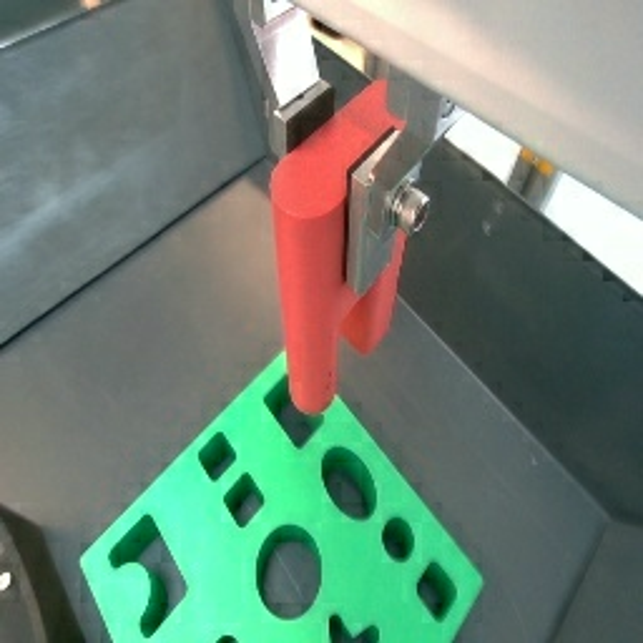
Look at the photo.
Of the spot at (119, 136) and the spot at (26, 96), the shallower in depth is the spot at (26, 96).
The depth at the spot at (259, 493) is 34.4 centimeters.
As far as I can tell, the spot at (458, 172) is 38.4 centimeters from the camera.
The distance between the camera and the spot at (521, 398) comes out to 41.1 centimeters.
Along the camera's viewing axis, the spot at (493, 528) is 37.5 centimeters out.
